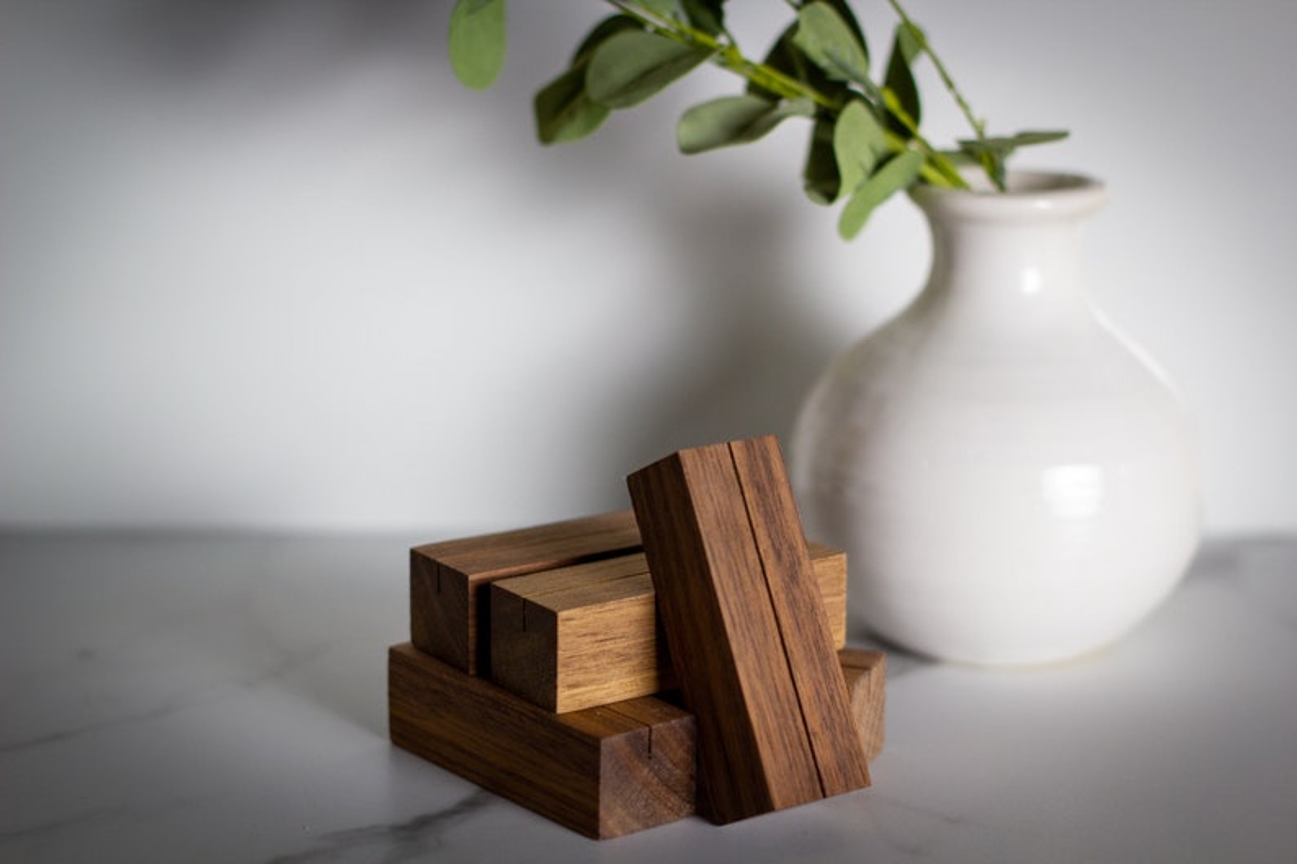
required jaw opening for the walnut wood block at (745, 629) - 3.6 centimeters
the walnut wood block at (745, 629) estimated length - 8.5 centimeters
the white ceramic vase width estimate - 12.8 centimeters
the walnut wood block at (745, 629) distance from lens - 59.4 centimeters
